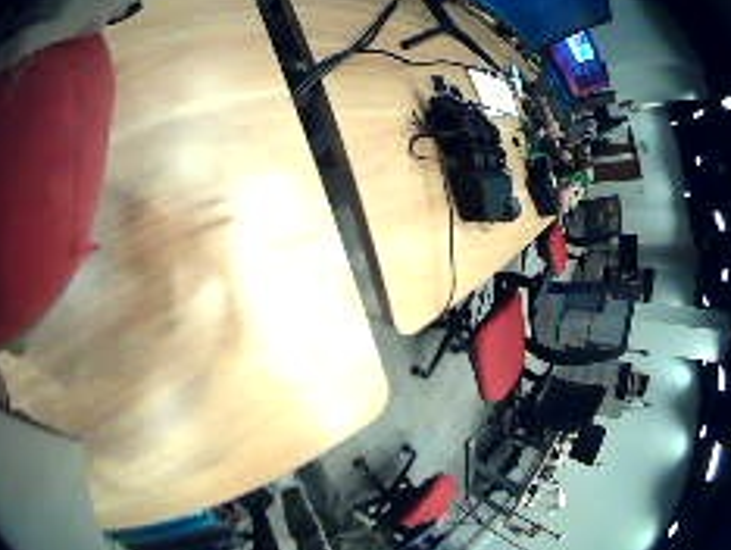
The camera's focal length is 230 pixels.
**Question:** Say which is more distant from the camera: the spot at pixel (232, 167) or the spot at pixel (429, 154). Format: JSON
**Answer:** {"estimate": "spot at pixel (429, 154)"}

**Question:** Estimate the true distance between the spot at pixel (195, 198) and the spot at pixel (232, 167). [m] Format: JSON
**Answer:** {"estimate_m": 0.036}

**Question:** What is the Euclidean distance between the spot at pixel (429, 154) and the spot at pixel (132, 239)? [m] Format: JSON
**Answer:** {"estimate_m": 0.358}

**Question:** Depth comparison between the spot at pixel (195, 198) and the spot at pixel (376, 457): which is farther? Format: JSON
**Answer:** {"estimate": "spot at pixel (376, 457)"}

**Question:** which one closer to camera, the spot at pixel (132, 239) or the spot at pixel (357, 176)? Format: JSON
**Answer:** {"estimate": "spot at pixel (132, 239)"}

